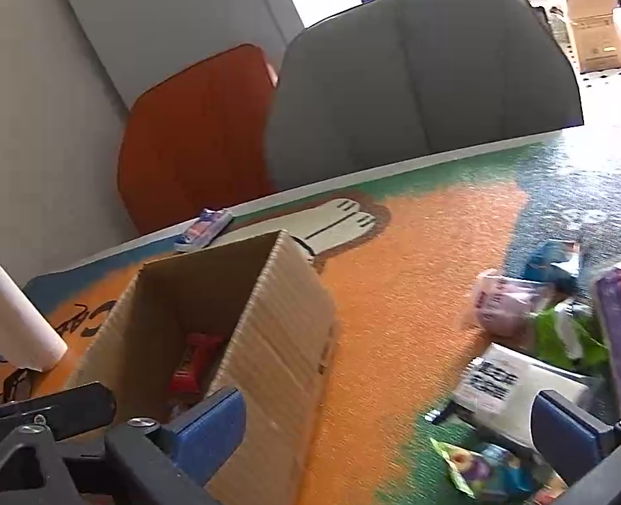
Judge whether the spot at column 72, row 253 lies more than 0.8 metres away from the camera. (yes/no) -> yes
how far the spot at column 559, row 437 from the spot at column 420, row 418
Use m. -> 0.209 metres or so.
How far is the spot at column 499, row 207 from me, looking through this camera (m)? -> I'd estimate 0.440 metres.
